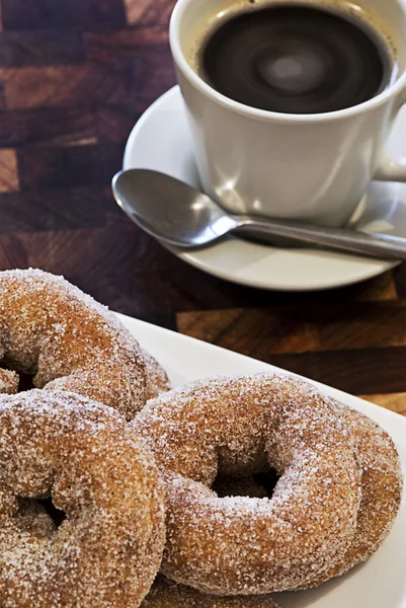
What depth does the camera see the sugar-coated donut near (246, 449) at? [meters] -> 0.410 m.
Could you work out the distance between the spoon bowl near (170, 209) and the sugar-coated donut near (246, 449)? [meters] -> 0.146 m.
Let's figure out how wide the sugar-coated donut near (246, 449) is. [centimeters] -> 7.1 cm.
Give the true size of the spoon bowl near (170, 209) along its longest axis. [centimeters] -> 5.3 cm.
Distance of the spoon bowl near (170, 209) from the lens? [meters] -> 0.522 m.
